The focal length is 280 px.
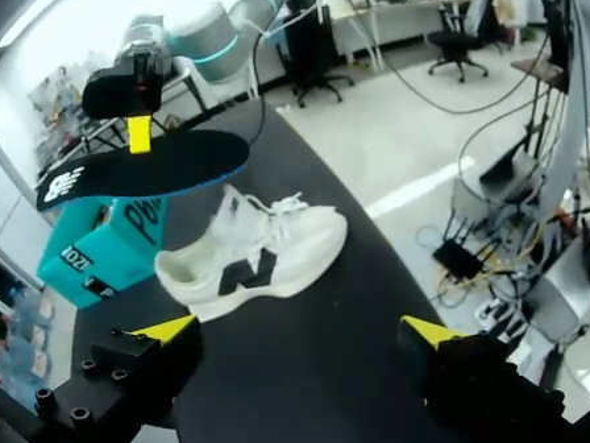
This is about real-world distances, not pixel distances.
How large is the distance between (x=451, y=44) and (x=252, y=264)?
2842 millimetres

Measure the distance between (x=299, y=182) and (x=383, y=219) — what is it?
93.0 centimetres

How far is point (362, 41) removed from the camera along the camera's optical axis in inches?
118.21

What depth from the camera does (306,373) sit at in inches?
12.33

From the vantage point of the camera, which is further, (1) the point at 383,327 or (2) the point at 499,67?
(2) the point at 499,67

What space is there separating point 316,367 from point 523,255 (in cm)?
94.1

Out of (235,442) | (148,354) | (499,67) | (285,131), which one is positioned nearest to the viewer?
(148,354)

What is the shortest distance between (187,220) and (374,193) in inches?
46.91

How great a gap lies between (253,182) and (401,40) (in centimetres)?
394.1

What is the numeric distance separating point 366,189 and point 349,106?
115.6cm

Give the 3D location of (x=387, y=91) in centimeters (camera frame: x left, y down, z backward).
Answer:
(-88.8, -124.1, -235.7)

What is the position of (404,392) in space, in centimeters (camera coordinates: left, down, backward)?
(-12.5, 19.8, -26.0)

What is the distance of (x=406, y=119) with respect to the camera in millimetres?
1963

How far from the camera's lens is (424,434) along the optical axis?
0.709ft

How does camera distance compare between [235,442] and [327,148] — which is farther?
[327,148]

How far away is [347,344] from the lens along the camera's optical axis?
324 mm

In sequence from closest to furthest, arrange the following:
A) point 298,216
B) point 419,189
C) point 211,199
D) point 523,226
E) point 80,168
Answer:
point 80,168
point 298,216
point 211,199
point 523,226
point 419,189

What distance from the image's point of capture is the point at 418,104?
81.61 inches

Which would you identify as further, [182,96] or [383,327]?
[182,96]

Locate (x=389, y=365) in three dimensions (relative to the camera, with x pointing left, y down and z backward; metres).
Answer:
(-0.112, 0.174, -0.288)

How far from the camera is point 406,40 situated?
3.198m

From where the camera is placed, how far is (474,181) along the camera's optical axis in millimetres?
925

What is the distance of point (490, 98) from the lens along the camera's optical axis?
1.859m
